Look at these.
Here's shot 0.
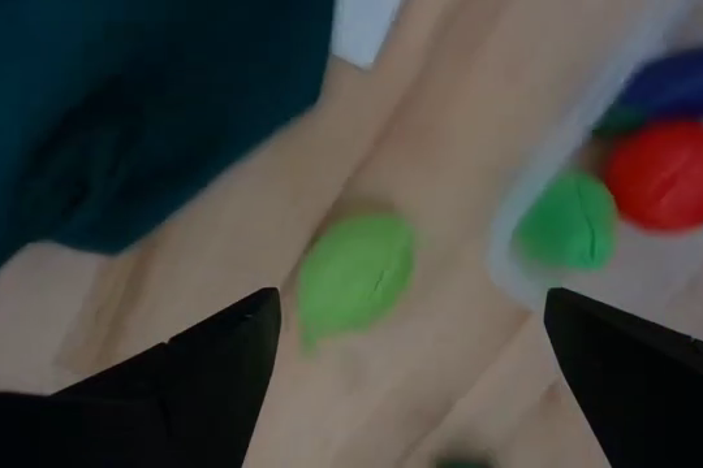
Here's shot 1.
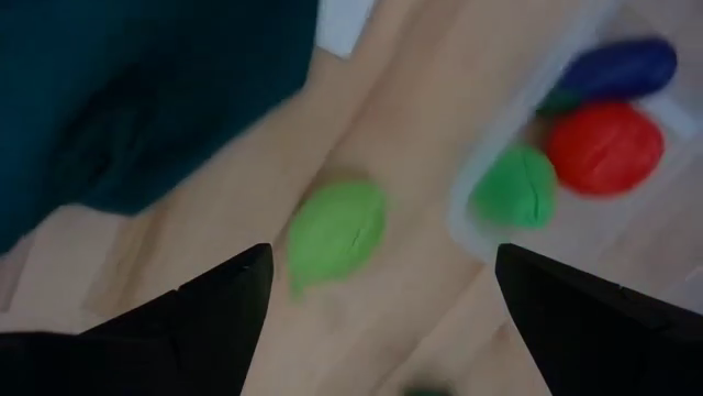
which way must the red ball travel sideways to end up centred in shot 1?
left
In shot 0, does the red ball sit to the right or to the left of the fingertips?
right
